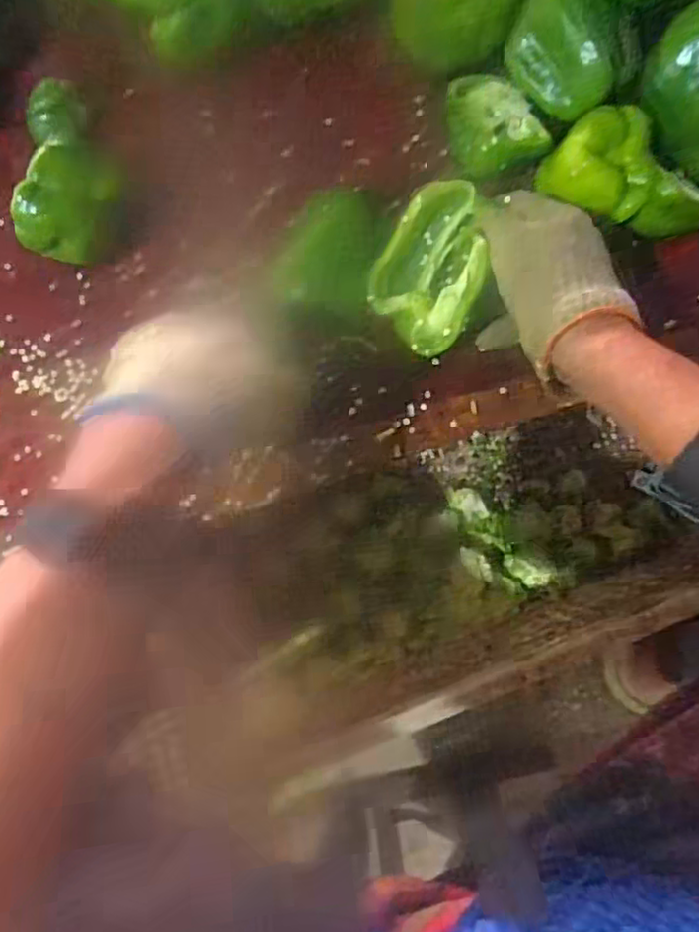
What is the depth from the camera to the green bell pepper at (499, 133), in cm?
43.2
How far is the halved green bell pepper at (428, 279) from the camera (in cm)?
40.4
